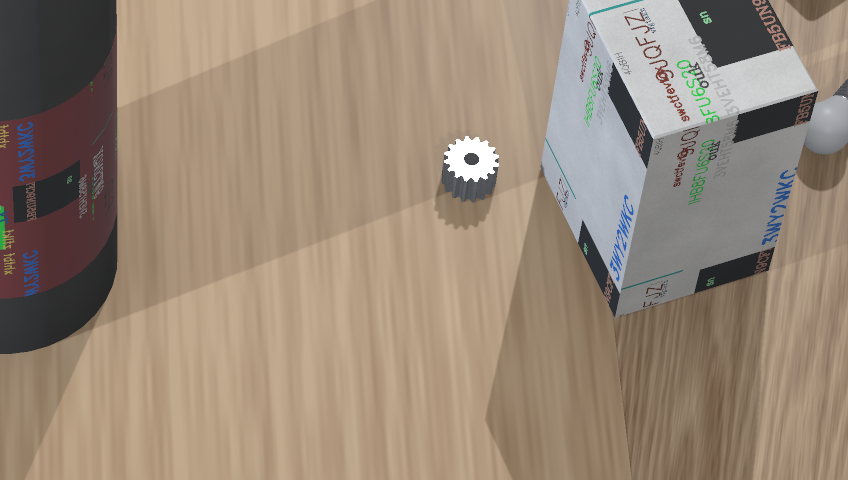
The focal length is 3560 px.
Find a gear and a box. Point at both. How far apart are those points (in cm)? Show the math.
Gear: at (470, 169), depth ≈ 141.2 cm
Box: at (675, 142), depth ≈ 130.1 cm
Difference across the image ≈ 7.4 cm
Depth difference = 141.2 - 130.1 = 11.1 cm
Total distance = √(difference across the image² + depth difference²) = √(7.4² + 11.1²) = 13.3 cm
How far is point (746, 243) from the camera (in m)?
1.39
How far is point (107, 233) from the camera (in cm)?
134.8
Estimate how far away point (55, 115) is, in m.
1.25
